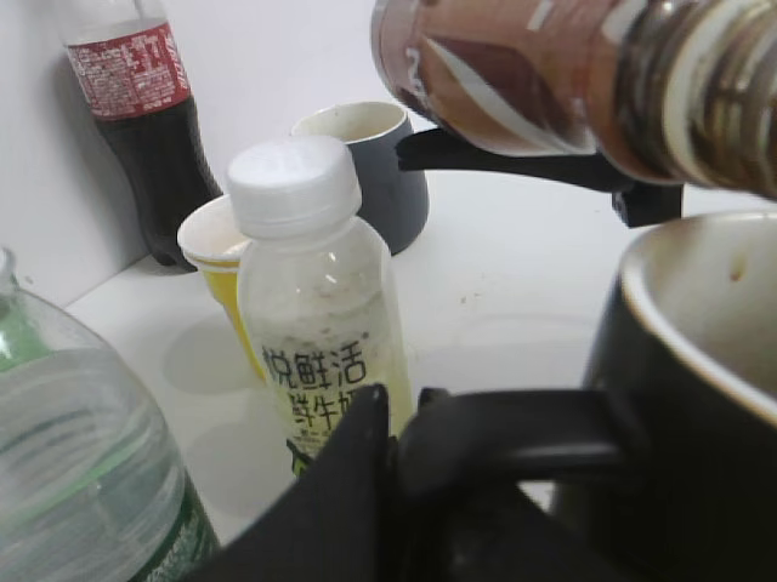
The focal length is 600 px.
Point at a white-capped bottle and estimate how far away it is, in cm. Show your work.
Position in the image: (318, 315)
Edges: (241, 318), (393, 280)
Size in pixels = sqrt((393 - 241)**2 + (318 - 280)**2) = 157 px
True size ~ 5.2 cm
Depth = focal length * true size / size in pixels = 600 * 5.2 / 157 = 19.9 cm
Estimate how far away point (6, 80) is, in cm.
35.3
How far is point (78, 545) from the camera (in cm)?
13.9
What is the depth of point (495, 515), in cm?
7.3
